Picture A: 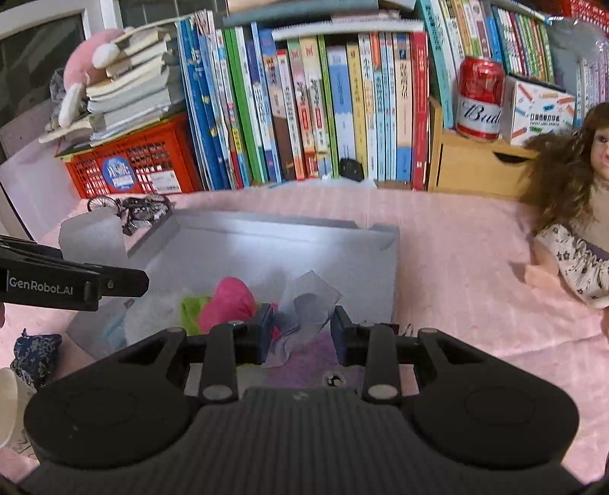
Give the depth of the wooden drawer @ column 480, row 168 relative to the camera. Roughly 33.9 cm from the viewpoint.
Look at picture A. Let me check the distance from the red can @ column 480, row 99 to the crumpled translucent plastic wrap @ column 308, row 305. About 34.1 cm.
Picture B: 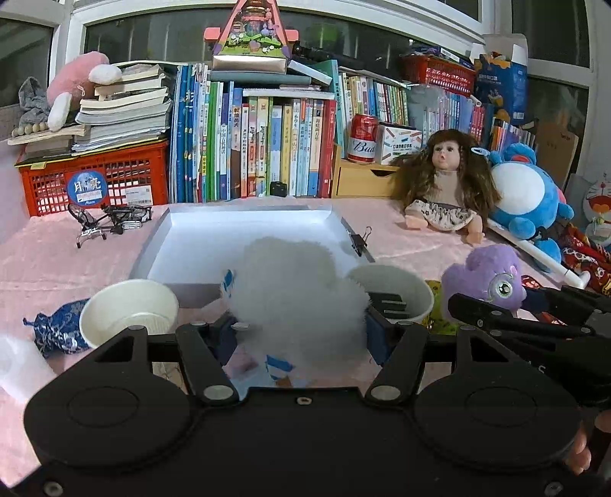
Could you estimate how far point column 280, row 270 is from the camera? Close to 13.6 cm.
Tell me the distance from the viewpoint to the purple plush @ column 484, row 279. Estimated at 18.4 cm.
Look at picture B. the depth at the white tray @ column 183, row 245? Estimated at 41.6 cm.
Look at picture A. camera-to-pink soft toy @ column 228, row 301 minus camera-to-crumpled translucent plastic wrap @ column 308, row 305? By about 4.5 cm.
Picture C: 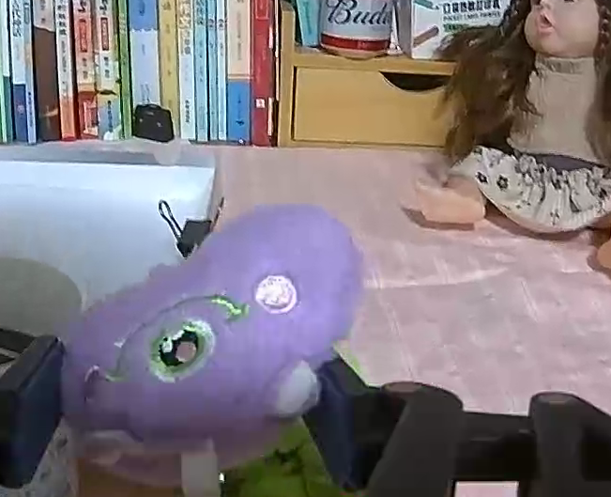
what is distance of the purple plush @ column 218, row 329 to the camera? It's 12.8 cm away.
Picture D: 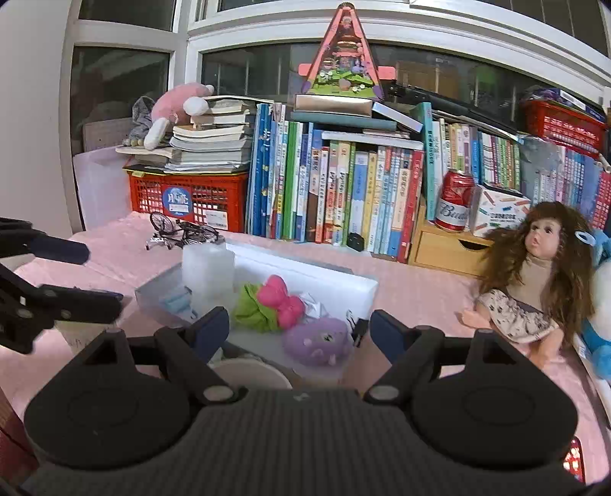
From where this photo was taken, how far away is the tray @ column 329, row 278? About 47.1 cm.
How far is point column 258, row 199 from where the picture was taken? Estimated at 61.7 cm.
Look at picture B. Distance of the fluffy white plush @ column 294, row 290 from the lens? The camera is 13.1 cm from the fluffy white plush @ column 294, row 290.
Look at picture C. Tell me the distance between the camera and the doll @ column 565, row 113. The camera is 49.4 cm from the doll @ column 565, row 113.
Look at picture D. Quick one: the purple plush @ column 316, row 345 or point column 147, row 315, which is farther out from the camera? Point column 147, row 315 is more distant.
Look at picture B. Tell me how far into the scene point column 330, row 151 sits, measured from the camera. It's 62.7 cm away.
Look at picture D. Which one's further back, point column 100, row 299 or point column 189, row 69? Point column 189, row 69 is further.
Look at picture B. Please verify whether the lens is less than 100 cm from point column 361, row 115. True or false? True.
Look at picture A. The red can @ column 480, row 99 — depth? Around 27.4 cm.
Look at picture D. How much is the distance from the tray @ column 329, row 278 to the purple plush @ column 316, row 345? 18.5 cm or so.
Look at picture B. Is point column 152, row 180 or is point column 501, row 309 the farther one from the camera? It's point column 152, row 180.
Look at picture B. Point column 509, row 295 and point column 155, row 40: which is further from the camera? That would be point column 155, row 40.
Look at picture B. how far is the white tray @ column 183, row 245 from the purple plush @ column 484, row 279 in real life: 39.7 cm or so.
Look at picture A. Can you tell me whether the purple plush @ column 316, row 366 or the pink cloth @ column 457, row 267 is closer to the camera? Closer: the purple plush
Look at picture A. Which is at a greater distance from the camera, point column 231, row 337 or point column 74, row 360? Point column 74, row 360, it's more distant.
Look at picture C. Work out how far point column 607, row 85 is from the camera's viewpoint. Roughly 47.4 cm.
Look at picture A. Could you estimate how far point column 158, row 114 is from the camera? Roughly 35.1 cm.
